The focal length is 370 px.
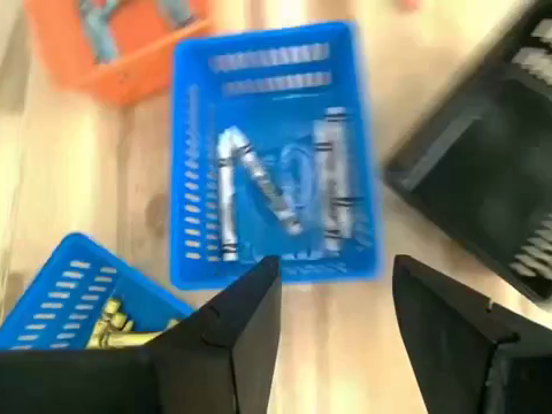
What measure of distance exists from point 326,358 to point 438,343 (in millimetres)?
177

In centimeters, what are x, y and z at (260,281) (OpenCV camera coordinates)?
(-0.3, 1.7, 8.4)

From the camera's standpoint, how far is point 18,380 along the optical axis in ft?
0.119

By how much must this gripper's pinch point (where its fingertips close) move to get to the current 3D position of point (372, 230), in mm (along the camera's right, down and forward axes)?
(32, -6, 87)

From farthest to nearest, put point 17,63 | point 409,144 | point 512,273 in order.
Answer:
1. point 17,63
2. point 409,144
3. point 512,273

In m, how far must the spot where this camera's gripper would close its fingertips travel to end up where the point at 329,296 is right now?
0.144

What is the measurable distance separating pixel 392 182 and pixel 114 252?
201mm

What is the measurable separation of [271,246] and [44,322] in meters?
0.146

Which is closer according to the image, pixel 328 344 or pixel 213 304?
pixel 213 304

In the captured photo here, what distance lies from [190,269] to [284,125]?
0.124m

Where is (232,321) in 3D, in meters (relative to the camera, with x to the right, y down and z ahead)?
(-0.007, 0.020, 0.066)

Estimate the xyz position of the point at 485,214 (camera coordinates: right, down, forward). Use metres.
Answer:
(0.141, 0.005, 0.238)

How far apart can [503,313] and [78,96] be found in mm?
334

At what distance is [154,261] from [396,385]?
18.2 cm

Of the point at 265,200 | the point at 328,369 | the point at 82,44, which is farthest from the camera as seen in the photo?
the point at 82,44

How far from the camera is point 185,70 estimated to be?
239 millimetres

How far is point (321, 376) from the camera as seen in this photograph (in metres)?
0.235

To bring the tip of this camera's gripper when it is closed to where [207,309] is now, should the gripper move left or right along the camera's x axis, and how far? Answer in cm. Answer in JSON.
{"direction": "left", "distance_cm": 3.2}

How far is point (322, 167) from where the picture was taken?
0.850 ft

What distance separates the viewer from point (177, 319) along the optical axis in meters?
0.254

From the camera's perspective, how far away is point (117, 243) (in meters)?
0.278

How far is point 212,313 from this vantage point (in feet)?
0.228

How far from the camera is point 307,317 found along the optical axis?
244 millimetres

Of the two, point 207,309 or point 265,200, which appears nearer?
point 207,309

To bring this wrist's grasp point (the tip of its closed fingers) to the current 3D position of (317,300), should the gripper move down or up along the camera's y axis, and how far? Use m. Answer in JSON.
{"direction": "down", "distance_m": 0.044}

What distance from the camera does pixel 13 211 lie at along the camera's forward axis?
297 mm
